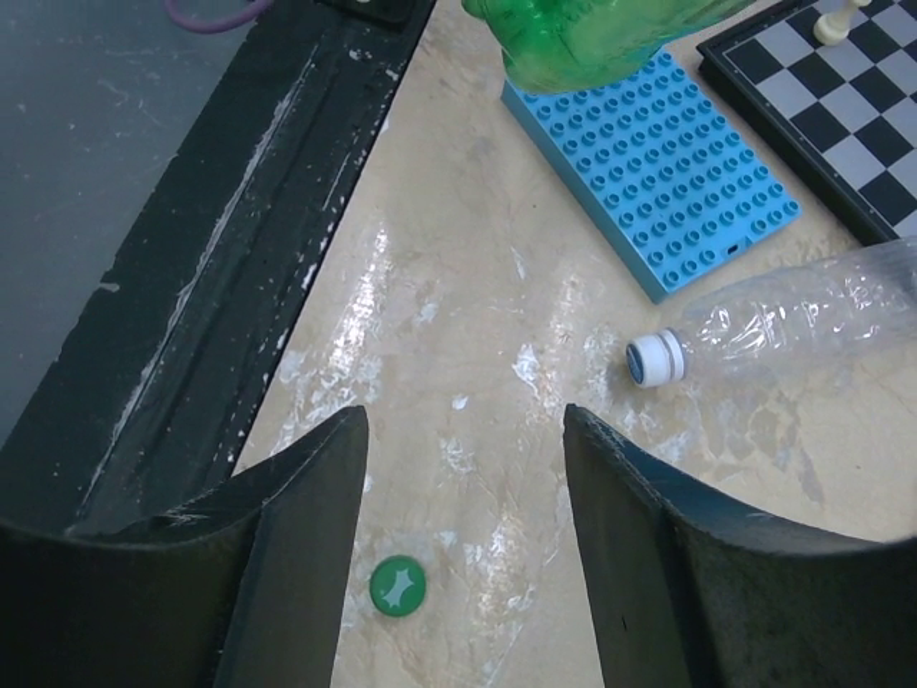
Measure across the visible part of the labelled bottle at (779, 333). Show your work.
True size ≈ 6.0 cm
Endpoints: (764, 274), (789, 371)
Size in the image = √((789 - 764)² + (371 - 274)²) = 100 px
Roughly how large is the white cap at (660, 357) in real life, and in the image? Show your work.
True size ≈ 3.1 cm
Endpoints: (627, 366), (682, 352)
Size in the image = √((682 - 627)² + (366 - 352)²) = 57 px
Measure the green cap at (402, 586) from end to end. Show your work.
True size ≈ 2.8 cm
Endpoints: (370, 586), (426, 586)
Size in the image = 426 - 370 = 56 px
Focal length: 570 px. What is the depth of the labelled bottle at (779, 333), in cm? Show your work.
Distance from the camera = focal length · true size / size in the image = 570 · 6.0 / 100 = 34.2 cm
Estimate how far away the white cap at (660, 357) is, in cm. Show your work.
Distance from the camera = focal length · true size / size in the image = 570 · 3.1 / 57 = 31.0 cm
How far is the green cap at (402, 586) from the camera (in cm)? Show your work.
Distance from the camera = focal length · true size / size in the image = 570 · 2.8 / 56 = 28.5 cm
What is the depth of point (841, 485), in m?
0.344
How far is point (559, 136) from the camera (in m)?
0.380
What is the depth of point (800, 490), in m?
0.340
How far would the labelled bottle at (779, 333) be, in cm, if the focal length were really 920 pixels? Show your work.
Distance from the camera = focal length · true size / size in the image = 920 · 6.0 / 100 = 55.2 cm
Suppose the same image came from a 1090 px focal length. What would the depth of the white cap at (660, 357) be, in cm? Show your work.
Distance from the camera = focal length · true size / size in the image = 1090 · 3.1 / 57 = 59.3 cm
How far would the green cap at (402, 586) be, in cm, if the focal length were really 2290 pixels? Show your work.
Distance from the camera = focal length · true size / size in the image = 2290 · 2.8 / 56 = 114.5 cm
